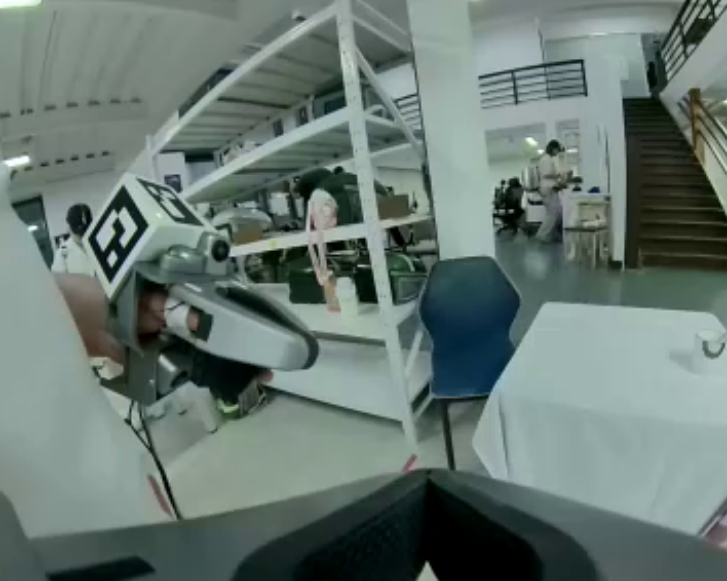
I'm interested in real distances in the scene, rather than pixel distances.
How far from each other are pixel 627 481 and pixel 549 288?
2.284 meters

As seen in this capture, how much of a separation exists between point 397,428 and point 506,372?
0.996m

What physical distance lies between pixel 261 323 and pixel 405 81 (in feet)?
28.017

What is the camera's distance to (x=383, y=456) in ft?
4.412

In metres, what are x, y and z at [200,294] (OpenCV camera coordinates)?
(-0.124, 0.001, 0.233)

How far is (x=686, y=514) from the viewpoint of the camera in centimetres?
33.9

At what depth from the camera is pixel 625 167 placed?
2204 mm

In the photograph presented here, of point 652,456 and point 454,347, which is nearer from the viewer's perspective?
point 652,456

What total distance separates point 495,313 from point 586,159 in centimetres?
474.4

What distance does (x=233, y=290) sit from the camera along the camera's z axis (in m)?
0.294

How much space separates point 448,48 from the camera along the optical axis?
1.258 metres

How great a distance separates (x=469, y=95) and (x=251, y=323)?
1578mm

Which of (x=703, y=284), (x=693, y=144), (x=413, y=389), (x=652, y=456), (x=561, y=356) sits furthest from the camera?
(x=693, y=144)

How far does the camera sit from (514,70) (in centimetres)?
590.6

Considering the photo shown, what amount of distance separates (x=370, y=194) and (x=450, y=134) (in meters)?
0.567

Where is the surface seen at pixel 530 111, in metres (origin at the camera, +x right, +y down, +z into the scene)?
(3.573, -4.200, 5.931)

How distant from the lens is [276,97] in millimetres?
1824

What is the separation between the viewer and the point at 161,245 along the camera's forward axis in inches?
8.91

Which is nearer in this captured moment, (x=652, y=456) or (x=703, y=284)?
(x=652, y=456)

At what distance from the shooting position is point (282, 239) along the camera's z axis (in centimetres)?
145.3

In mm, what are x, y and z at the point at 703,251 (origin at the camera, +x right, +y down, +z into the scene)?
(3463, -531, 2040)

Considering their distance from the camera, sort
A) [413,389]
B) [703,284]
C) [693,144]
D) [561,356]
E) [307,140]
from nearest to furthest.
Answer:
1. [561,356]
2. [307,140]
3. [413,389]
4. [703,284]
5. [693,144]

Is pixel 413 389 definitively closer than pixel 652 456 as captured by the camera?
No
